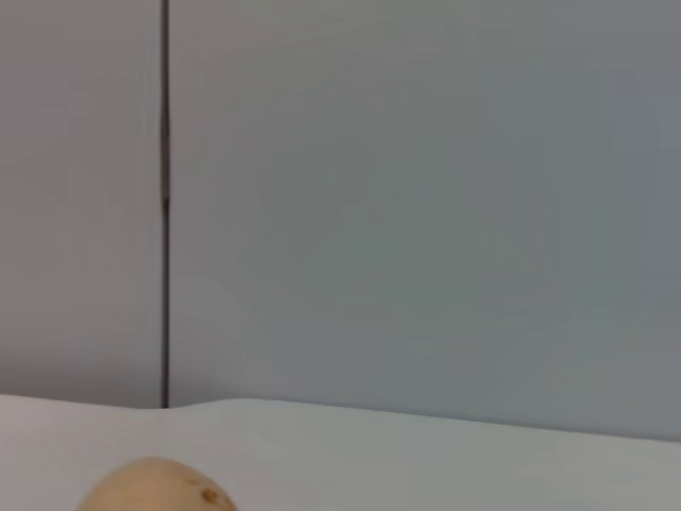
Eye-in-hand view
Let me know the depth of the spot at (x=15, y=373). 377 mm.
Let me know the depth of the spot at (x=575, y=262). 324 mm.
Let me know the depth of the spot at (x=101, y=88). 331 mm.
